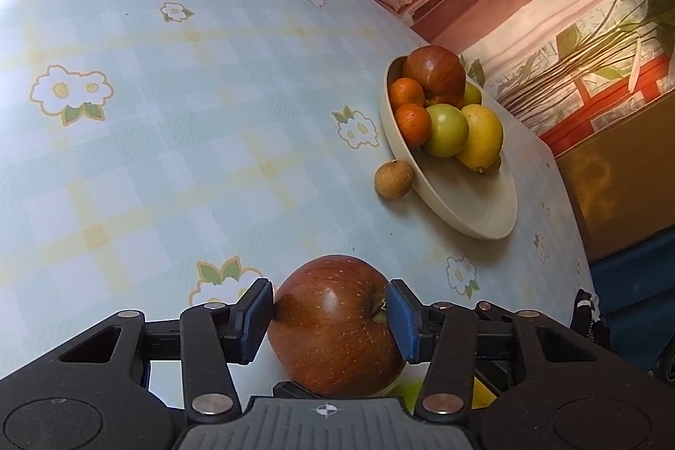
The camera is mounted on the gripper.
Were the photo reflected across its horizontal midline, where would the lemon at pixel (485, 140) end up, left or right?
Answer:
right
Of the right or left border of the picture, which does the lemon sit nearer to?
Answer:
right
